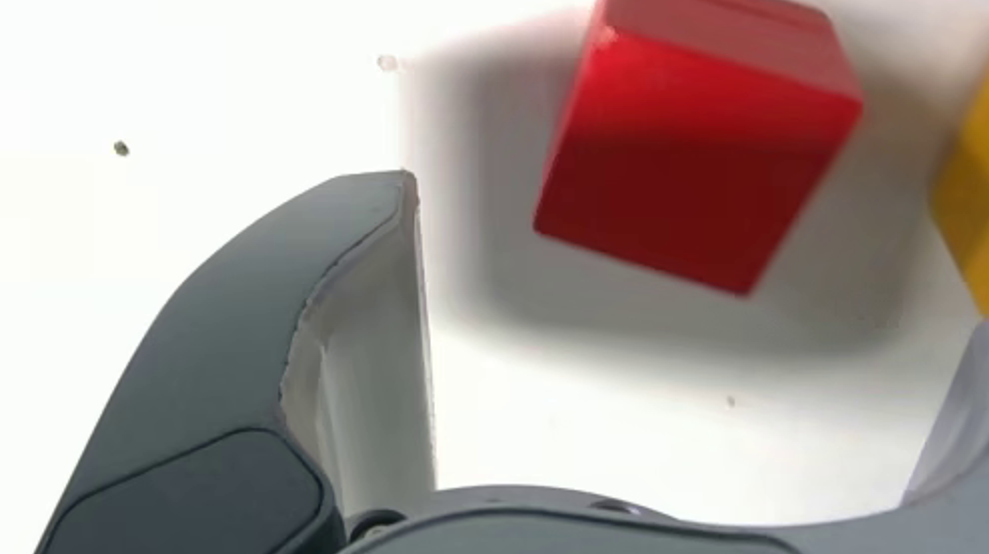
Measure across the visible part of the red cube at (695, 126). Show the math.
True span ~ 4.0 cm
Edge pixels: (572, 88), (826, 167)
Span in the image = sqrt((826 - 572)**2 + (167 - 88)**2) = 266 px
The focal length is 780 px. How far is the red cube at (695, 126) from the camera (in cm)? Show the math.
Distance = focal length * true span / span in the image = 780 * 4.0 / 266 = 11.7 cm
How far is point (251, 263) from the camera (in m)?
0.098
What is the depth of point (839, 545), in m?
0.057
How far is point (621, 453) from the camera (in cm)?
22.1
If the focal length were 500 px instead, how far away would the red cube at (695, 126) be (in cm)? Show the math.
Distance = focal length * true span / span in the image = 500 * 4.0 / 266 = 7.5 cm
